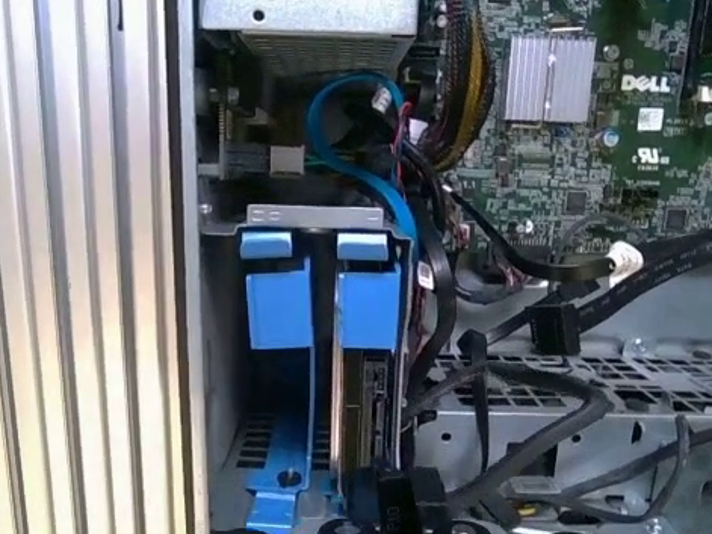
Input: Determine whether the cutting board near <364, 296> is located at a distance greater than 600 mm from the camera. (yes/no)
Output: The camera can't see the cutting board from here.
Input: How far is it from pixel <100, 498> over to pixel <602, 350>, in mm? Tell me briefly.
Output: approx 330 mm
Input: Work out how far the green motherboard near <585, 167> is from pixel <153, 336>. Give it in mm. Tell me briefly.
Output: Estimated: 266 mm.
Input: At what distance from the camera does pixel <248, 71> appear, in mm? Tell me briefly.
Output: Around 213 mm.
